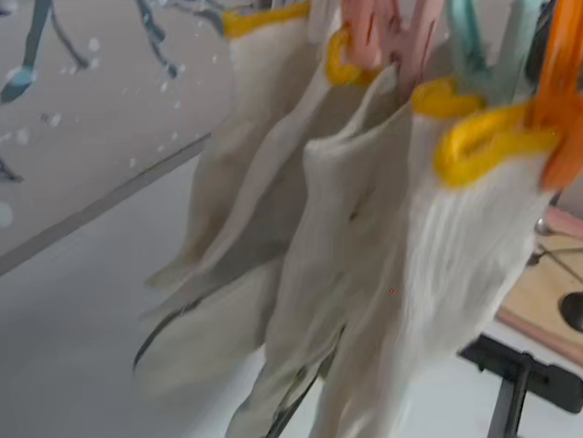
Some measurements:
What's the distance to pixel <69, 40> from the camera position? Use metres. about 0.60 metres
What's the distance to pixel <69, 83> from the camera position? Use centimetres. about 62 centimetres
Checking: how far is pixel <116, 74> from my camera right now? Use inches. about 26 inches
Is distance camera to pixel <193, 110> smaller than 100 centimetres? yep
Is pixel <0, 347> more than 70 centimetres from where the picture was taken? nope
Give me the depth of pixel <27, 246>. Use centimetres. about 62 centimetres
